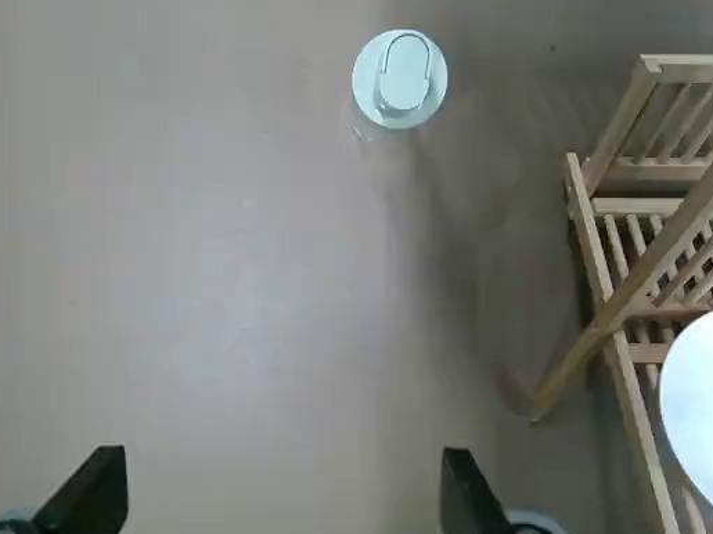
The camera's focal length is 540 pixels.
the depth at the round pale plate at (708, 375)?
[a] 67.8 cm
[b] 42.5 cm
b
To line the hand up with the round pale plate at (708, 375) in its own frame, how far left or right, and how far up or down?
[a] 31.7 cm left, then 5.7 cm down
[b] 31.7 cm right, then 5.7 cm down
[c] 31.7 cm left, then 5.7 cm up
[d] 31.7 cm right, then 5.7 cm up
b
